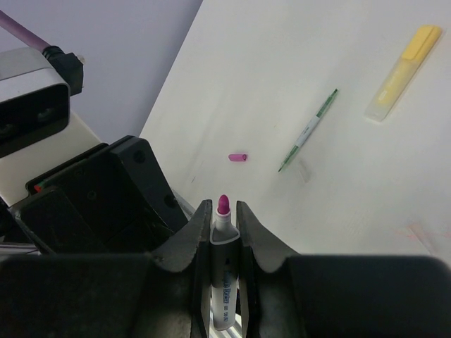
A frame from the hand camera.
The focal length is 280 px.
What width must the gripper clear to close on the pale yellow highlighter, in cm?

2.3 centimeters.

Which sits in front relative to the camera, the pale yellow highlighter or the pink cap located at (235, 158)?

The pale yellow highlighter.

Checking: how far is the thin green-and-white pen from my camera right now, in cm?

38.5 centimeters.

